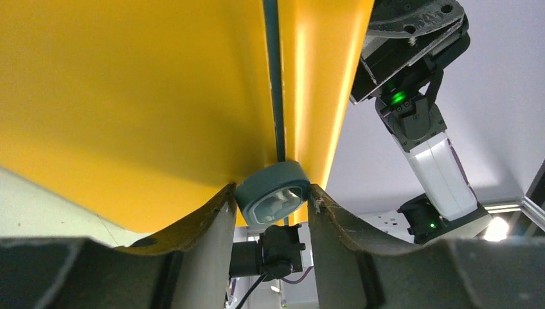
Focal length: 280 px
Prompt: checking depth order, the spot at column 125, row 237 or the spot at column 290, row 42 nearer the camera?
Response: The spot at column 290, row 42 is nearer.

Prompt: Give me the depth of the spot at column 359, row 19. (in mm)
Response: Its depth is about 73 millimeters.

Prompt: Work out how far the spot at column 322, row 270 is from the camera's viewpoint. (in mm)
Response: About 107 millimeters from the camera.

